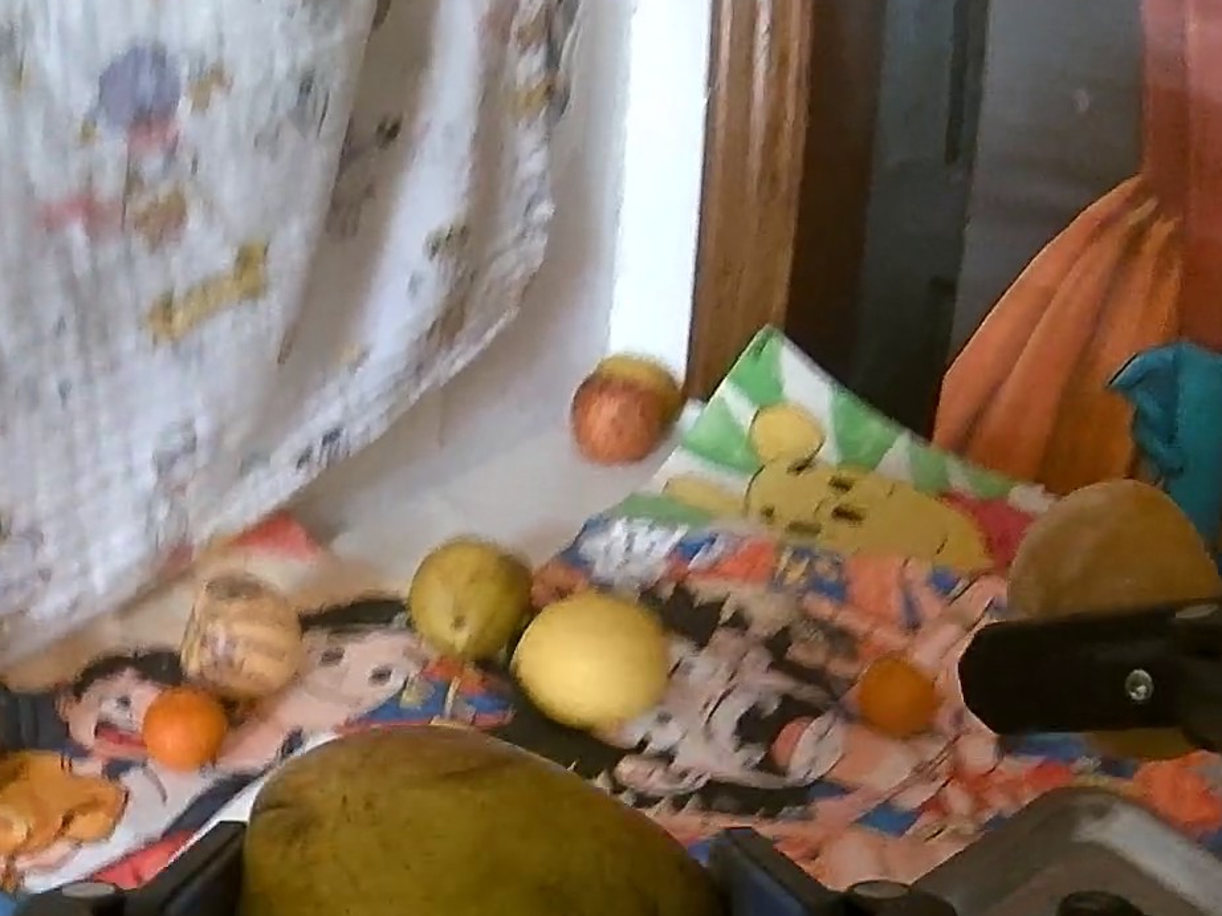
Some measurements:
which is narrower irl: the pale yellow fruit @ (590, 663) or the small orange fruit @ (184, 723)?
the small orange fruit
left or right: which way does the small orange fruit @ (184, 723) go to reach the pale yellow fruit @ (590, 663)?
right
